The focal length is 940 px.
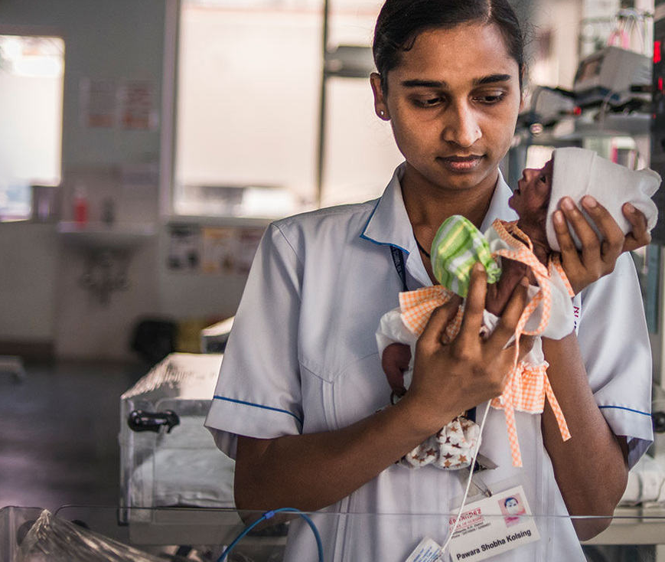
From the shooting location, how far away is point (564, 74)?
6047mm

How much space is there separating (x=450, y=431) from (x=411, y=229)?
0.27 m

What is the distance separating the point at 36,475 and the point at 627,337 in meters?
3.69

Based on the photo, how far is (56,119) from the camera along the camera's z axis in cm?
769

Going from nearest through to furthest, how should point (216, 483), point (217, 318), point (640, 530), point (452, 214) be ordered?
point (640, 530), point (452, 214), point (216, 483), point (217, 318)

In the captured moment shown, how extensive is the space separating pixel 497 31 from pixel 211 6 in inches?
266

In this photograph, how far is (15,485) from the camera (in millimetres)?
4150

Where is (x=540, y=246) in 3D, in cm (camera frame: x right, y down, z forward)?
(21, -4, 94)

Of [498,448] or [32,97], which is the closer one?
[498,448]

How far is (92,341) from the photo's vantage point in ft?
24.6

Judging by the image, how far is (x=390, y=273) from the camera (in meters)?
1.19

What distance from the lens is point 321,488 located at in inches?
42.5

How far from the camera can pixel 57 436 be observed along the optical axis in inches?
198

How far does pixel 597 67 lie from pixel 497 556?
5.77 feet

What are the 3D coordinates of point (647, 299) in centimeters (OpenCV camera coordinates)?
(77, 5, 226)

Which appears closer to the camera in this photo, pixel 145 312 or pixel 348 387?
pixel 348 387

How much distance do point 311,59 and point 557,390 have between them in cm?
671

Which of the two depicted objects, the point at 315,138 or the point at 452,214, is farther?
the point at 315,138

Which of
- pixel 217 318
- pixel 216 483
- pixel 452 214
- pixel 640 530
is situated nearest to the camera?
pixel 640 530

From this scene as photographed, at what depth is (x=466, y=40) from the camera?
3.59 feet

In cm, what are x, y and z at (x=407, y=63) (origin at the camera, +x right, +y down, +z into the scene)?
(9, -26, 111)

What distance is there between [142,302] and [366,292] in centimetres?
647

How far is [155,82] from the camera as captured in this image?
7.36m
